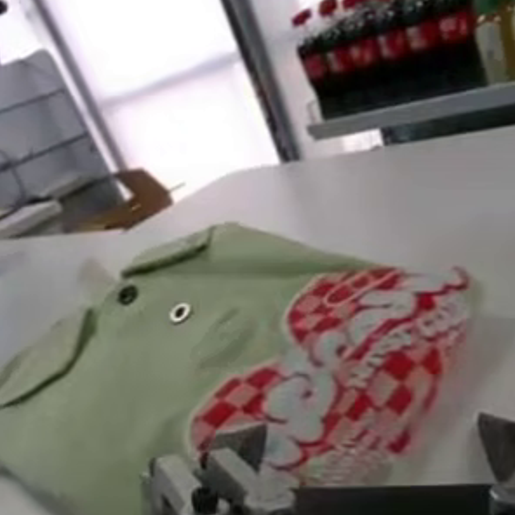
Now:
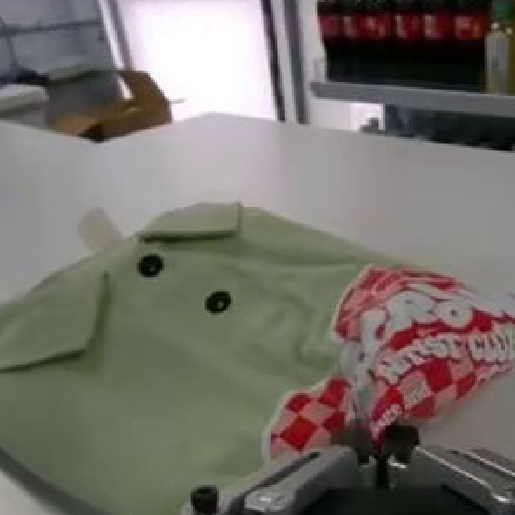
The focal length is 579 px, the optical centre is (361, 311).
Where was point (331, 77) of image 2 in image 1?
[326, 116]
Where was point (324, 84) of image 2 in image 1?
[321, 124]
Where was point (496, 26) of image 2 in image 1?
[483, 18]
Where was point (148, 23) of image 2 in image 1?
[133, 121]
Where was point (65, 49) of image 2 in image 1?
[61, 168]
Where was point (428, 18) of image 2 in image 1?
[412, 30]
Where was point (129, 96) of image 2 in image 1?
[129, 195]
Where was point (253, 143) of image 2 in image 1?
[283, 186]
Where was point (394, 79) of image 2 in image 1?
[389, 100]
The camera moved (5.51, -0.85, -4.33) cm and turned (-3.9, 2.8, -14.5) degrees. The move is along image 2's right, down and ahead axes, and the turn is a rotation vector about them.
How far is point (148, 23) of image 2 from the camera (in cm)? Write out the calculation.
In image 1: (133, 121)
Lens distortion: small
Corrected for the turn = (133, 121) rotated by (3.9, -2.8, 14.5) degrees = (156, 15)
Shift in x = 156 - 148 = 8 px, too small to triangulate
Depth by eye ~ 268.6 cm
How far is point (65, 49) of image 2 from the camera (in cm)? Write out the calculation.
In image 1: (61, 168)
Lens distortion: small
Corrected for the turn = (61, 168) rotated by (3.9, -2.8, 14.5) degrees = (70, 43)
Shift in y = 43 - 49 = -6 px, too small to triangulate
Depth by eye ~ 291.7 cm
